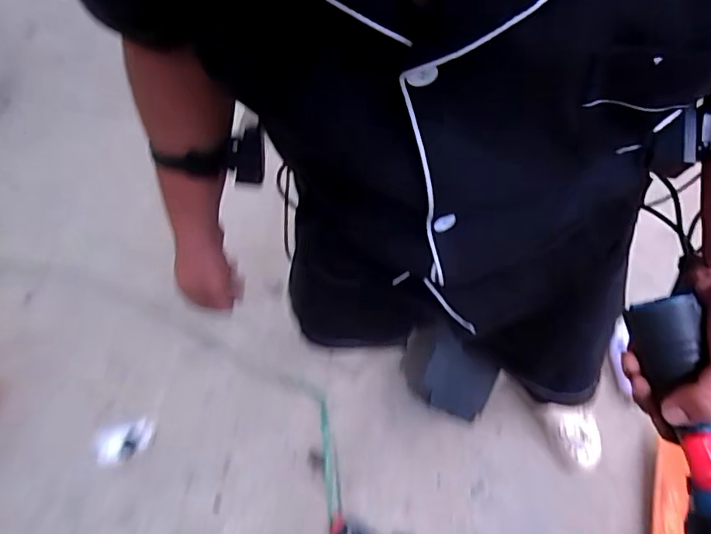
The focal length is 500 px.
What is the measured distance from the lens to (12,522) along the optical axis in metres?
1.44

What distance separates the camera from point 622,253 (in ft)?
1.80

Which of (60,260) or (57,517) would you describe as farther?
(60,260)

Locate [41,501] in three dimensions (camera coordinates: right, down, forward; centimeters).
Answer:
(-79.8, 59.2, 144.1)

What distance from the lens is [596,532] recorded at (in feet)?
4.04

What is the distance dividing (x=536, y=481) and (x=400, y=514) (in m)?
0.35

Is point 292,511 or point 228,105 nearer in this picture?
point 228,105

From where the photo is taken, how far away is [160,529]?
1377 millimetres

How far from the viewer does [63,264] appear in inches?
70.74

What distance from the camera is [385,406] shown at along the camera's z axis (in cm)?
137.3

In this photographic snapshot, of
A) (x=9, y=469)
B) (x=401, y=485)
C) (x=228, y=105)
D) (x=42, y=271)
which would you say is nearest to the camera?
(x=228, y=105)

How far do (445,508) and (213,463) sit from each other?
0.61 metres

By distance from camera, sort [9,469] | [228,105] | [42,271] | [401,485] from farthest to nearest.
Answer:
[42,271] > [9,469] > [401,485] > [228,105]

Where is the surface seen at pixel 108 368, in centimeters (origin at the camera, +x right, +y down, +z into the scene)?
(-71.0, 28.6, 157.5)

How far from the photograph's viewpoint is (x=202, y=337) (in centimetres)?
157.6

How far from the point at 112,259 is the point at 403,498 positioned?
48.02 inches

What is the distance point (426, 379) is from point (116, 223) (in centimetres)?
131.8

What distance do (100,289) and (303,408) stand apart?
813mm

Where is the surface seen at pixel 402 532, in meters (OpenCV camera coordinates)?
(0.121, 0.630, 1.267)

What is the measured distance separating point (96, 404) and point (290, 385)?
0.55m

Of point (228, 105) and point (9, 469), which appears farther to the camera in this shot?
point (9, 469)

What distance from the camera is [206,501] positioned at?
54.49 inches

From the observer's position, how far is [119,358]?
5.217 ft
